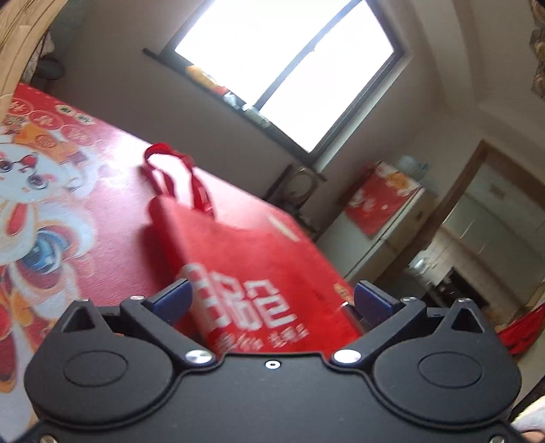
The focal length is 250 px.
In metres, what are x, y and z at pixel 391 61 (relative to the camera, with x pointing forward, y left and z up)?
(1.691, -1.014, 1.375)

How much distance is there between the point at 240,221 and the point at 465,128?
290.1 cm

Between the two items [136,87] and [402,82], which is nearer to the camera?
[136,87]

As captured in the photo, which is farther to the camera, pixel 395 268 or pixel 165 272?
pixel 395 268

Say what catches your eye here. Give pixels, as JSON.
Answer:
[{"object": "shopping bag", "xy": [245, 259]}]

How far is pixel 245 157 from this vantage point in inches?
59.43

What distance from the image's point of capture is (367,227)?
6.199 ft

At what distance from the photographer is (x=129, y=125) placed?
3.387 feet

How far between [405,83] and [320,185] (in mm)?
1239

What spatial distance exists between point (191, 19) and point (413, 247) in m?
2.316

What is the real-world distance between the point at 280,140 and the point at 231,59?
600 mm

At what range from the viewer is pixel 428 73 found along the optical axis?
186.0 cm

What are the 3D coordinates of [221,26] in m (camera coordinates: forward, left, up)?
(1.058, 0.275, 1.057)

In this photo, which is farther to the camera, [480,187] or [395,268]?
[480,187]

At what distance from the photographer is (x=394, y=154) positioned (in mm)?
2200

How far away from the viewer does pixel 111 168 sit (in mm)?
309

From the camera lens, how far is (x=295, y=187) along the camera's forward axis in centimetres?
179.2

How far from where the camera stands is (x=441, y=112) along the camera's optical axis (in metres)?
2.169
